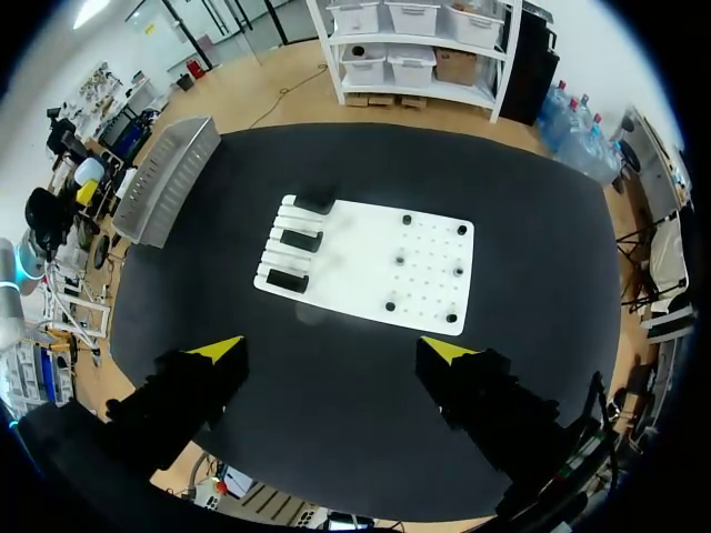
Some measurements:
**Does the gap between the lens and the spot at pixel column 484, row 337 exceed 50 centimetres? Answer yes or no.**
No

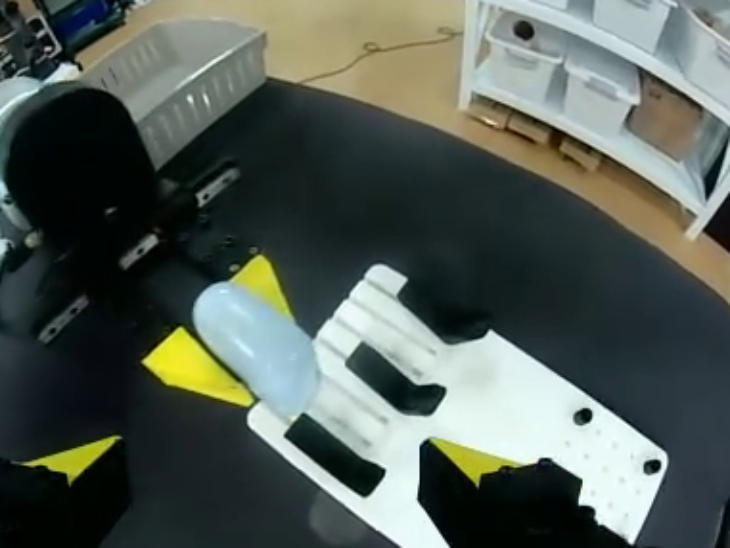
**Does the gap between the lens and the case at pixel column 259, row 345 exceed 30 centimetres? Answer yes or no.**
No

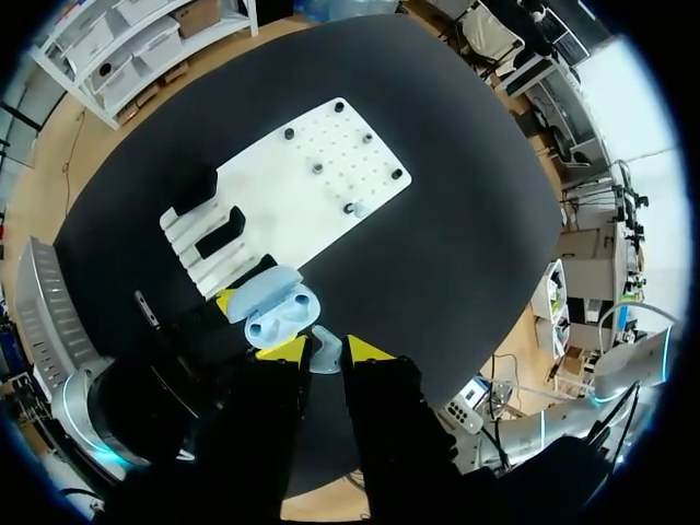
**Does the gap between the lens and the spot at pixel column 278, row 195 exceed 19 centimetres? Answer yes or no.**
Yes

